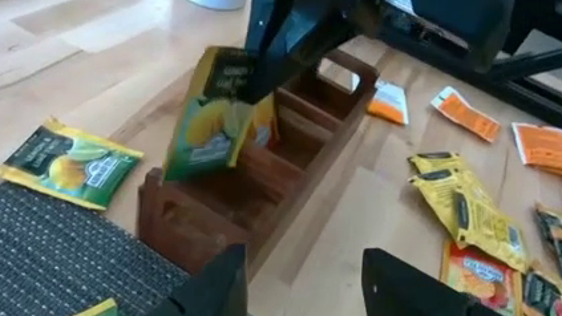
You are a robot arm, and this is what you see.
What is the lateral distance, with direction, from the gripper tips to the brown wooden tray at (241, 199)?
3.4 centimeters left

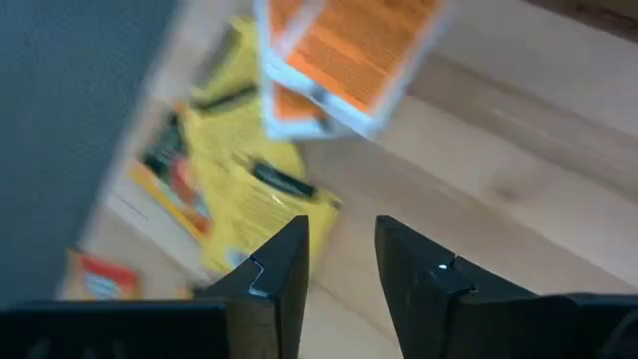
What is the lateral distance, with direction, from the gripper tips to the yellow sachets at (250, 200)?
4.8 centimeters left

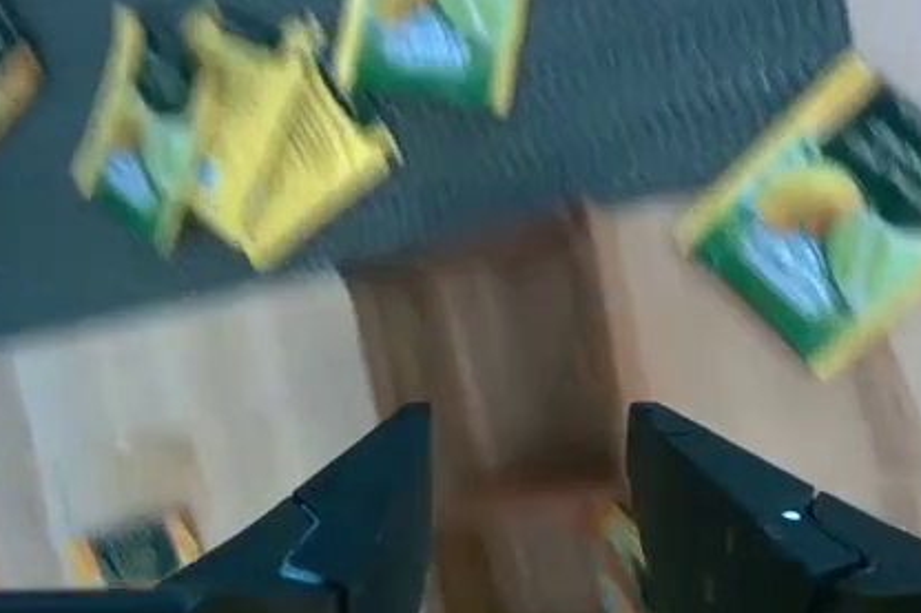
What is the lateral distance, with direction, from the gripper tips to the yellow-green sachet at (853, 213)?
10.6 centimeters right

